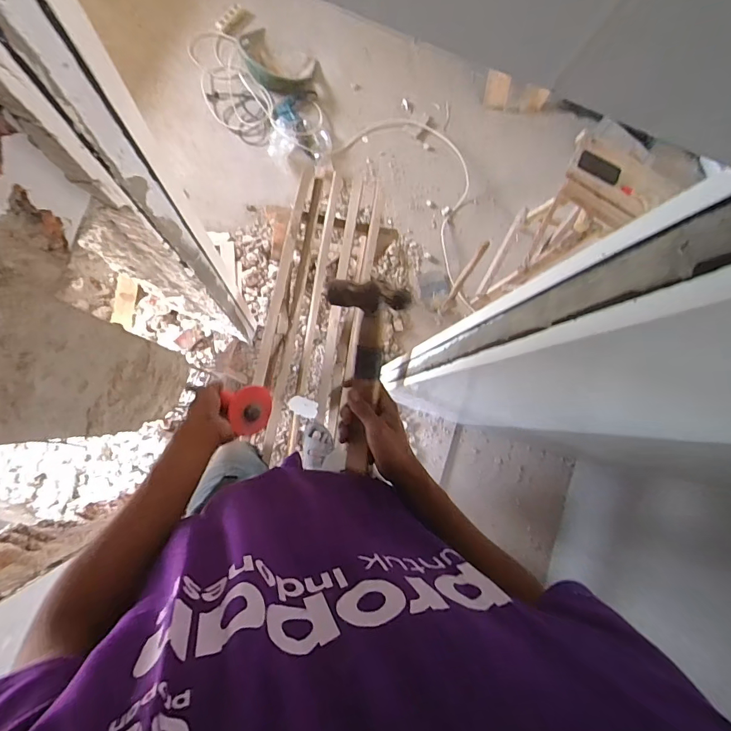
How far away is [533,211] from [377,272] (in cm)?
91.8

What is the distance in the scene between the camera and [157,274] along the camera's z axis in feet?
3.65

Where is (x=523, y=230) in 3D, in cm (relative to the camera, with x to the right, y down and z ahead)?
(91.6, -78.3, 244.9)

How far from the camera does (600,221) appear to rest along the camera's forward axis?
156.9 cm

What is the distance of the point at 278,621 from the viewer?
0.29m

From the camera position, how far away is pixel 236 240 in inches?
92.42

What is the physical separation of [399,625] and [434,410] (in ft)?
7.01

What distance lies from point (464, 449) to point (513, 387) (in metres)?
0.84

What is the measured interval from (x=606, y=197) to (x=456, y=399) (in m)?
1.15

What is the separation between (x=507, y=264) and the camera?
2.19m

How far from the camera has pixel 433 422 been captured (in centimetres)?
243.3

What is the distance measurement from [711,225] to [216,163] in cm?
241.6

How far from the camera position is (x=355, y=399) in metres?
0.52

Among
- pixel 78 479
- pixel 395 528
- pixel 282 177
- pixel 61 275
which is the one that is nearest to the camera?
pixel 395 528

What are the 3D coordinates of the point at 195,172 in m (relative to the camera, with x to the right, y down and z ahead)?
(-0.951, -1.078, 2.350)

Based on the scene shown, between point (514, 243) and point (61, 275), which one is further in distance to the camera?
point (514, 243)

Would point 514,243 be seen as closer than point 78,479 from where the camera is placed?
No

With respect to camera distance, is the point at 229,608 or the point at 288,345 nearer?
the point at 229,608

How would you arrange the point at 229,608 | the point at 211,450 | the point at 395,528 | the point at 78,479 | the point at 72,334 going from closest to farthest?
the point at 229,608
the point at 395,528
the point at 211,450
the point at 72,334
the point at 78,479

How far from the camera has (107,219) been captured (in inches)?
30.62

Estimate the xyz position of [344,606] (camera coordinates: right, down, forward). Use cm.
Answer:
(-1.6, 17.7, 30.9)

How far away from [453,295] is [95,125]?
74.80 inches

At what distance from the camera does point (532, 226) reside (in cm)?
228.7
